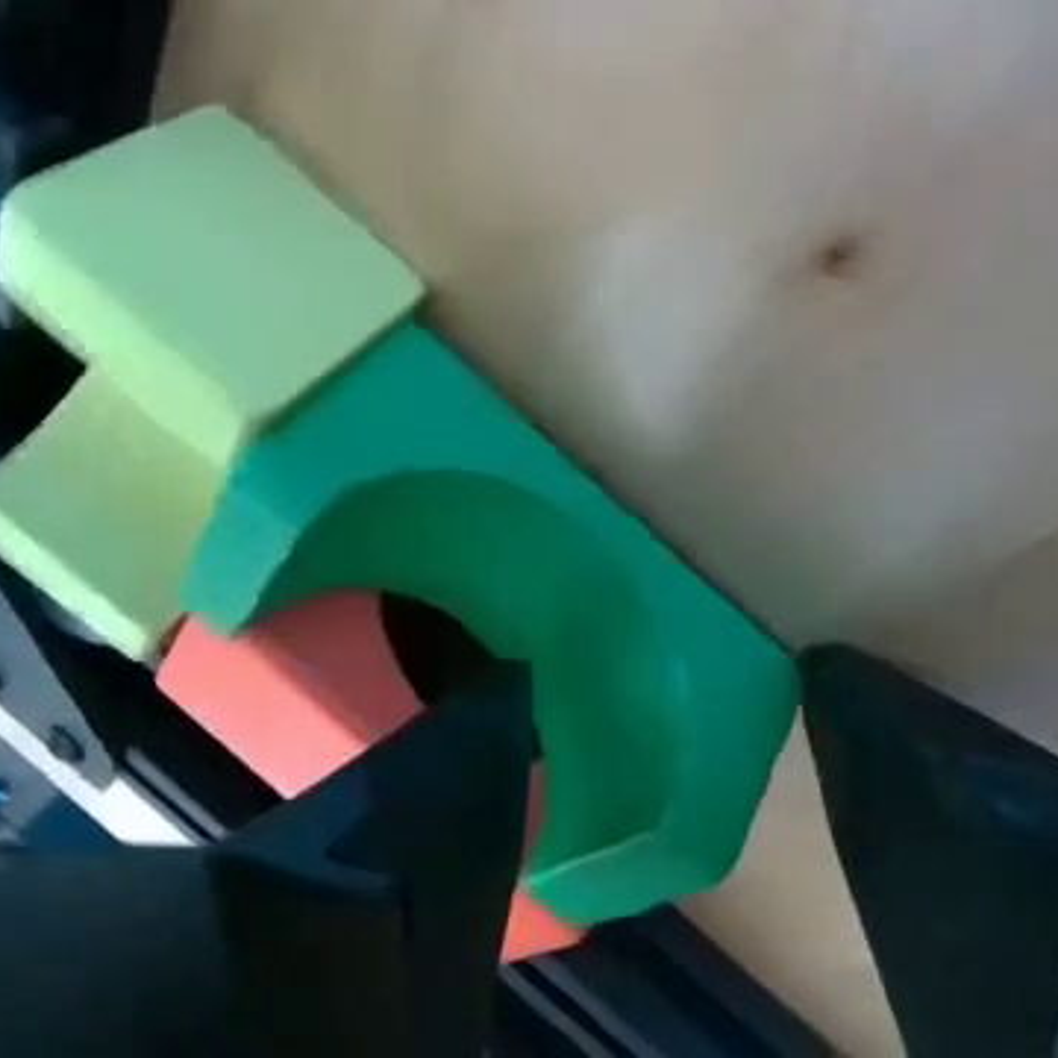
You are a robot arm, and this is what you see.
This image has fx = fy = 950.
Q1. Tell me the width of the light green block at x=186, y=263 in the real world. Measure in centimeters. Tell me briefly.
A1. 3.0 centimetres wide.

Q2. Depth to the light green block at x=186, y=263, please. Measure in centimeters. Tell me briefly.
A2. Maybe 8.9 centimetres.

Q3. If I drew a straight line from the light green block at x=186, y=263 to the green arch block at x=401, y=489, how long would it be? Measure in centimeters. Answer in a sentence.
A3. I get 2.9 centimetres.

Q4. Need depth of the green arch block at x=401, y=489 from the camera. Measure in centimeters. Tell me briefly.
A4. About 9.6 centimetres from the camera.

